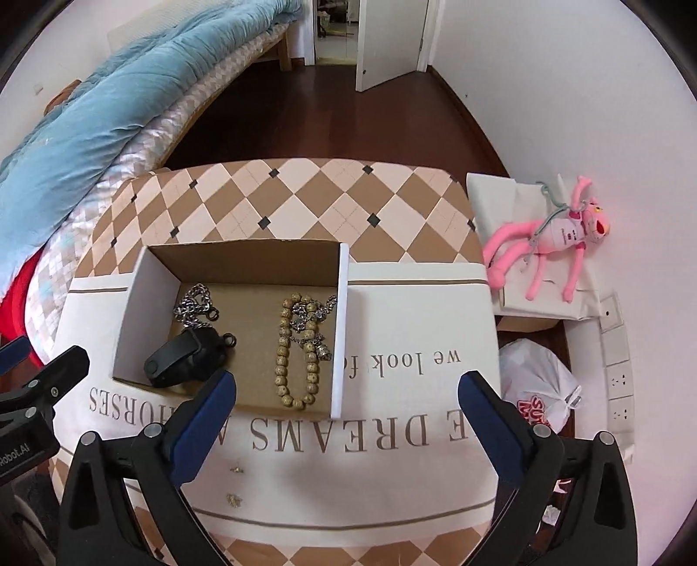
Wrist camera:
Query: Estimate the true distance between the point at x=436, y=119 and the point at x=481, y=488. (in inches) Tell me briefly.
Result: That's roughly 60.1 inches.
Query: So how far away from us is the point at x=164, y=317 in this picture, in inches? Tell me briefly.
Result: 8.5 inches, roughly.
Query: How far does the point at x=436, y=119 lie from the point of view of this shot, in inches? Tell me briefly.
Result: Around 45.2 inches.
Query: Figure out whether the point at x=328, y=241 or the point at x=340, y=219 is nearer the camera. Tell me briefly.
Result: The point at x=328, y=241 is the nearer one.
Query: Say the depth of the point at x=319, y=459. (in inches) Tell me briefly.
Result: I'd say 7.5 inches.
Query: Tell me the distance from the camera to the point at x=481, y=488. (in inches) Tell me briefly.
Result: The point at x=481, y=488 sits about 6.9 inches away.
